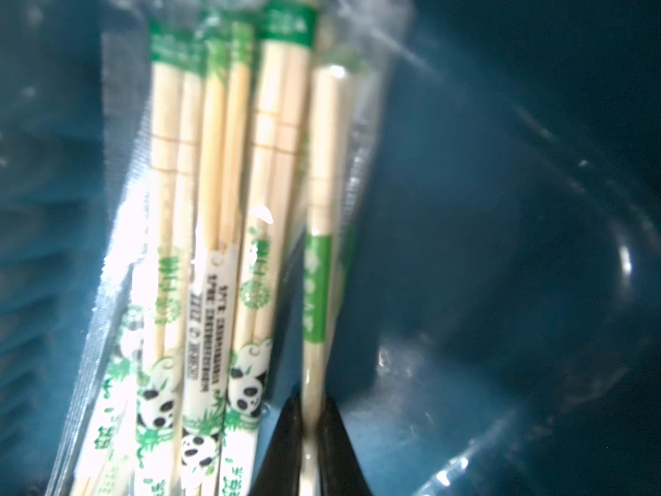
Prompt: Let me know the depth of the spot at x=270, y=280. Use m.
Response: 0.064m

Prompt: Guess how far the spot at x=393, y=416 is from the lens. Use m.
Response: 0.091m

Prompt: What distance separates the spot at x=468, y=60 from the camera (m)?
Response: 0.061m

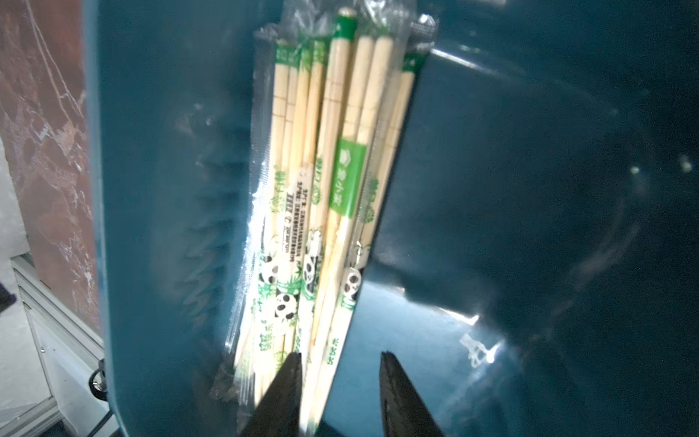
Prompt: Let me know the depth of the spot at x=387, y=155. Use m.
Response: 0.094m

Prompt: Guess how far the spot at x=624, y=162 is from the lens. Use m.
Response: 0.075m

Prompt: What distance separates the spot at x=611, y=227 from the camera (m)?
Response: 0.080m

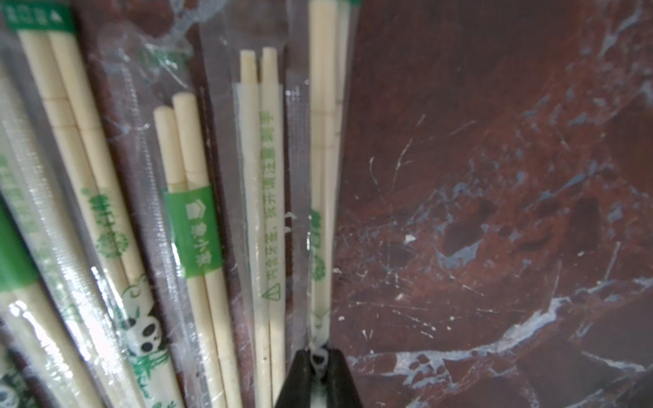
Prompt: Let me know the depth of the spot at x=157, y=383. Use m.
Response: 0.100m

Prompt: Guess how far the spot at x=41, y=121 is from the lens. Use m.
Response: 0.067m

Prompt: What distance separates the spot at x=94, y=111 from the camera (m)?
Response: 0.069m

